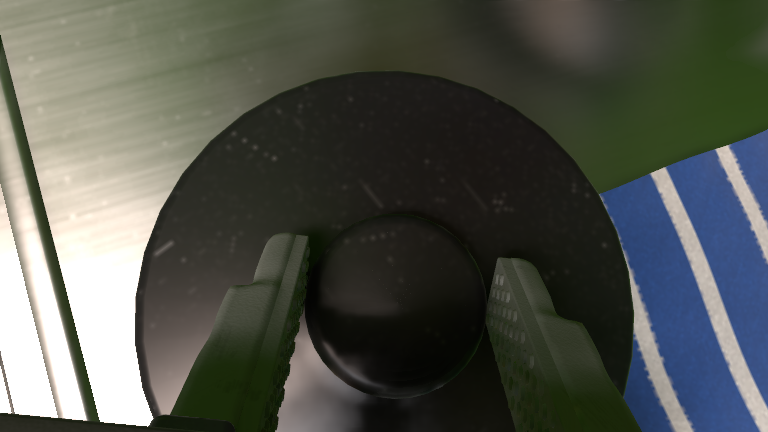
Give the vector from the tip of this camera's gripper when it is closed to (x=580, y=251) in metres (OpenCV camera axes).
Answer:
(0.055, -0.006, 0.017)

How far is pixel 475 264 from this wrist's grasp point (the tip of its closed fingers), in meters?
0.021

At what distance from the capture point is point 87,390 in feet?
1.020

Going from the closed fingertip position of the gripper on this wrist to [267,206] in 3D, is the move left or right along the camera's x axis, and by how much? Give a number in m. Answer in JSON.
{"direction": "left", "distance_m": 0.038}

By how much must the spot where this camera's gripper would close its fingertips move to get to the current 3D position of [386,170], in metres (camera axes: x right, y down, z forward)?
(-0.003, -0.031, 0.015)

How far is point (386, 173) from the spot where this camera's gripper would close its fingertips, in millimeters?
33

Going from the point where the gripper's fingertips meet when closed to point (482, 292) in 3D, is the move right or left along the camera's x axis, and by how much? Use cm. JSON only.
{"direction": "right", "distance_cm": 2.3}

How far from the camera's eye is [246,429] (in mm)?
93

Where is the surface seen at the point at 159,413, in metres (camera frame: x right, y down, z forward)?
(-0.061, 0.054, 0.164)

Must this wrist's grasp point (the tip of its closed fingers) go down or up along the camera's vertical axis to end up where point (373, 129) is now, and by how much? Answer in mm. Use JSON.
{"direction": "up", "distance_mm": 43}

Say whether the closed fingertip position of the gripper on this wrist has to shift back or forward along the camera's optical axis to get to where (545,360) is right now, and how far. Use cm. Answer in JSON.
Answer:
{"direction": "back", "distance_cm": 4.4}

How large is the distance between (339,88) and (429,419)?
101 mm

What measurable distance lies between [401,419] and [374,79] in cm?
10.1

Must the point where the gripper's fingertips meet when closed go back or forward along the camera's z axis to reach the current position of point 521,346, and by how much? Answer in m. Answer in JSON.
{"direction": "back", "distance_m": 0.033}

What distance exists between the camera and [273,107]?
7.14 inches

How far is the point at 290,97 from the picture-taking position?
0.599ft

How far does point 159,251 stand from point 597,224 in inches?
5.13

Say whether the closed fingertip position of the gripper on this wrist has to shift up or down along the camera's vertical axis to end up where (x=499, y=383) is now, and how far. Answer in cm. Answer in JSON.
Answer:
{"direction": "down", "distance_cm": 3.1}

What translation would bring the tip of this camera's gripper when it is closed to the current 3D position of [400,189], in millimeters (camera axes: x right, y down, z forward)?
(1, -25, 14)

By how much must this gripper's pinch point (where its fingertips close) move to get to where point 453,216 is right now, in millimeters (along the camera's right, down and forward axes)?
(16, -17, 14)
